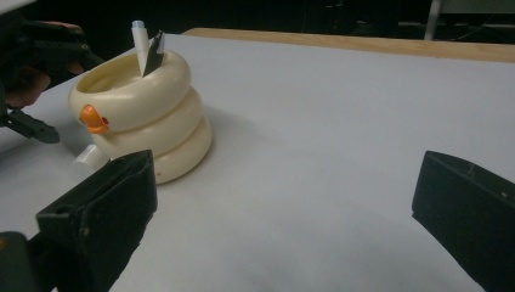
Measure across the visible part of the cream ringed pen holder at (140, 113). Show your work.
Real span ≈ 12.8 cm
Opposite edges: (115, 59), (174, 177)
Span in pixels = √((174 − 115)² + (177 − 59)²) = 132 px
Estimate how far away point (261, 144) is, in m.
0.267
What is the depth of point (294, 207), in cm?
20.4
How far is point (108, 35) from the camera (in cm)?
66.8
